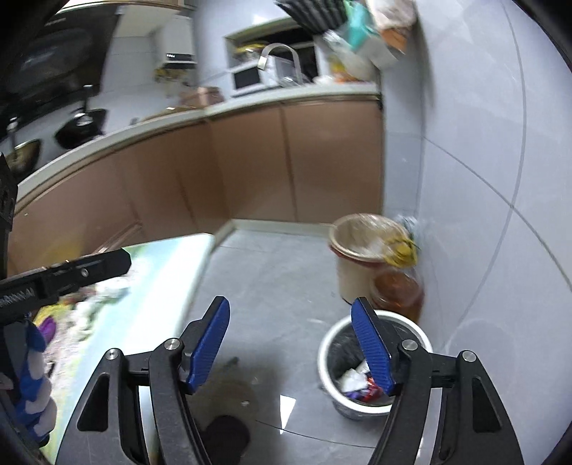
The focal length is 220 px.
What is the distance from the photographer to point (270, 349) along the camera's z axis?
71.2cm

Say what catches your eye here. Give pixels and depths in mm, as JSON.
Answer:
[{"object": "round white-rimmed grey trash bin", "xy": [331, 343], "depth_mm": 436}, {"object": "grey tiled floor", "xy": [272, 272], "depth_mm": 1058}]

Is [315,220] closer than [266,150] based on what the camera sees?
No

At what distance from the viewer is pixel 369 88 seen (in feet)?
2.295

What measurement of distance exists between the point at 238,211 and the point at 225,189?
16.3 centimetres

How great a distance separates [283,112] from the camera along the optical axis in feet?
2.975

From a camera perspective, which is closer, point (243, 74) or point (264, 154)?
point (264, 154)

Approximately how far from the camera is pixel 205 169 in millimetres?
1116

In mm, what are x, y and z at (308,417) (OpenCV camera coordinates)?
(52, 501, 494)

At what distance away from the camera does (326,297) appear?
35.05 inches

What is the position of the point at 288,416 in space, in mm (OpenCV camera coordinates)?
(-5, 503, 502)

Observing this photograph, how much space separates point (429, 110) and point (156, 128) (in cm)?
105.8

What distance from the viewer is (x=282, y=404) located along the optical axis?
53.9 cm

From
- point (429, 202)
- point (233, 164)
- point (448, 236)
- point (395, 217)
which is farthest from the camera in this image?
point (233, 164)

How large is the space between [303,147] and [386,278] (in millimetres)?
708

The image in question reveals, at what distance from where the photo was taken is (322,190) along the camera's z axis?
1.080 metres

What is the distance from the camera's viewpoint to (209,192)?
1175 mm

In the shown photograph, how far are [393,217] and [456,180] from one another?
1.610 ft
